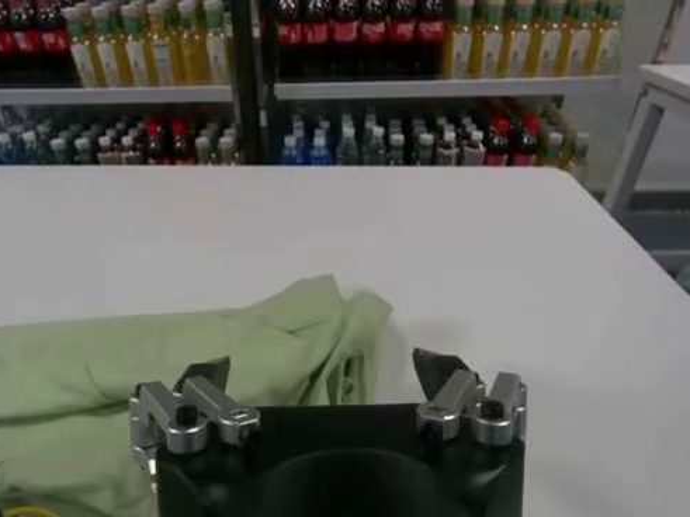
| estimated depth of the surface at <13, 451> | 254 mm |
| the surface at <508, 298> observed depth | 384 mm |
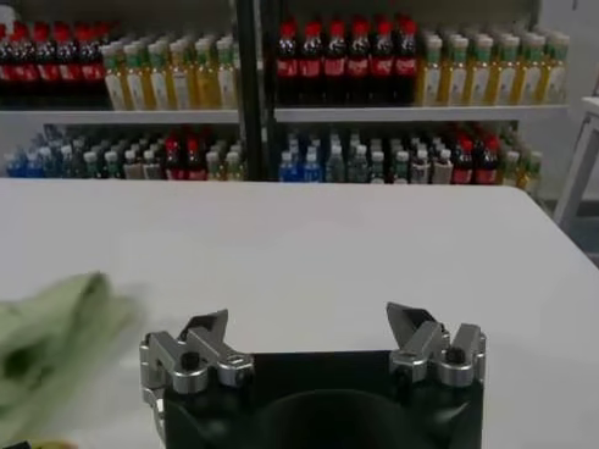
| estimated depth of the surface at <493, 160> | 1272 mm |
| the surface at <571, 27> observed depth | 1194 mm |
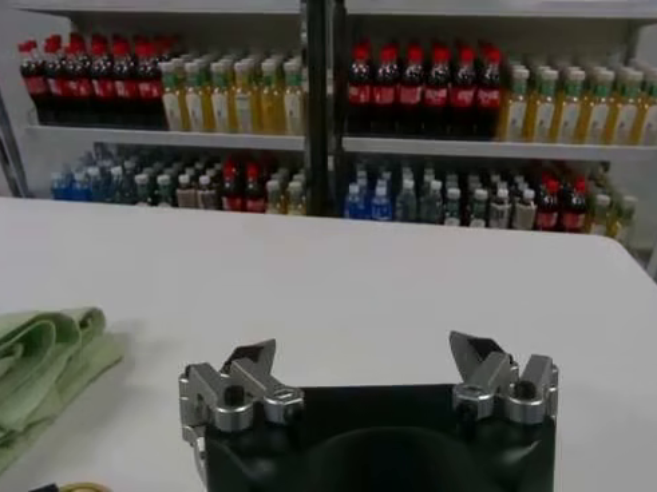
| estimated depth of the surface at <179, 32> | 1520 mm |
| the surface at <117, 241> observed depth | 565 mm |
